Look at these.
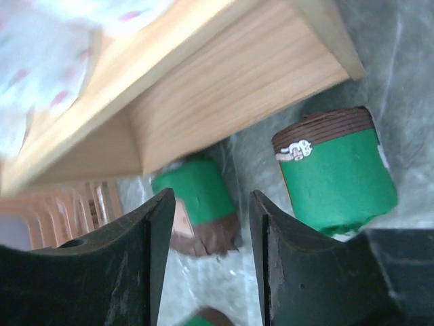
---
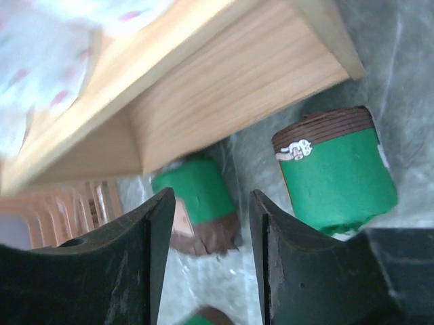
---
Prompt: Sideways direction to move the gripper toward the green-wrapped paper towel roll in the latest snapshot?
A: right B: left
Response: A: right

